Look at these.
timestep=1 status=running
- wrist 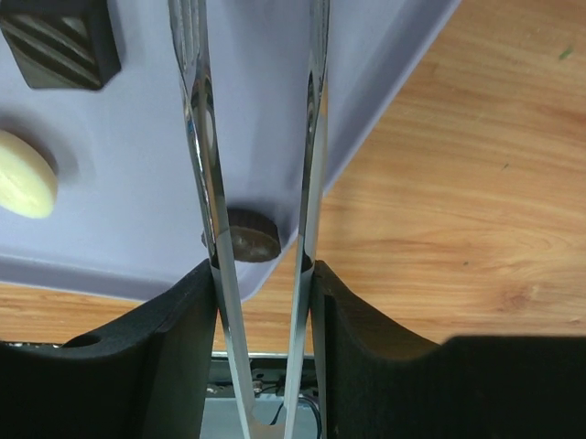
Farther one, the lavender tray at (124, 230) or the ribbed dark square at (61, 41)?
The lavender tray.

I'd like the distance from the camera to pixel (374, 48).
5.1 in.

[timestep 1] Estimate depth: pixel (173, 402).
3.2 in.

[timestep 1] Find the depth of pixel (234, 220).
7.0 in.

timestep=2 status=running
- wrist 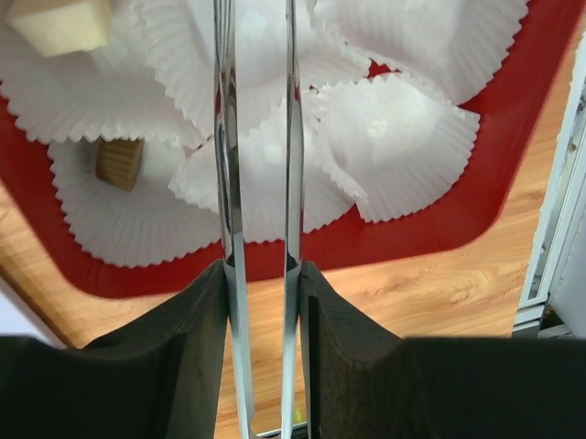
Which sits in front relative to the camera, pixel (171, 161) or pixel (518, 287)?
Pixel (171, 161).

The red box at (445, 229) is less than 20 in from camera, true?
Yes.

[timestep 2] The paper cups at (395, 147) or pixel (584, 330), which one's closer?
The paper cups at (395, 147).

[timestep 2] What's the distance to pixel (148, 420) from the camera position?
2.3 in.

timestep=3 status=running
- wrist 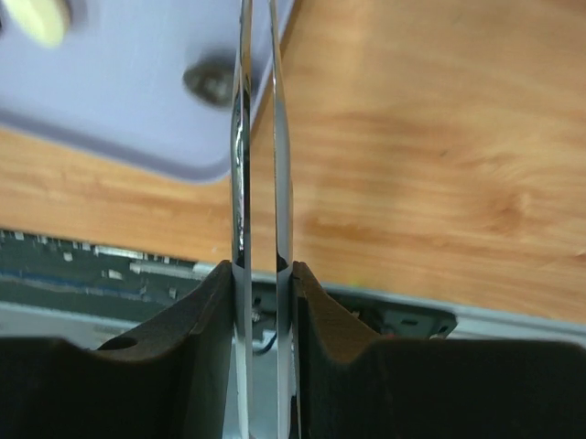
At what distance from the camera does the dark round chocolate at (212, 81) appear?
8.1 in.

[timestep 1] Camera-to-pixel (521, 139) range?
6.7 in.

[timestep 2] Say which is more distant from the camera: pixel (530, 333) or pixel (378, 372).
Pixel (530, 333).

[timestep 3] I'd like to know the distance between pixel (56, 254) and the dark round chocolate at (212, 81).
9.8 in.

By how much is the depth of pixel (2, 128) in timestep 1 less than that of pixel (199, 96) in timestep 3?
2.7 in.

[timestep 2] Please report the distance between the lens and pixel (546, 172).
9.4 in.

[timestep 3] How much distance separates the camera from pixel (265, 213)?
11.5 in.

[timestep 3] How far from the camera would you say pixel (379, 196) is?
11.1 in.

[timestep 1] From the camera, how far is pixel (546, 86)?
6.0 in.

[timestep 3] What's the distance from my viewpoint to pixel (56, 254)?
13.8 in.

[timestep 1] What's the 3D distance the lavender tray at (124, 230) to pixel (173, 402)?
5.1 in.

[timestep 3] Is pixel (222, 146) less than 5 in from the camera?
No.

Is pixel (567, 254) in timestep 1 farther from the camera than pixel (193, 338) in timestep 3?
Yes.

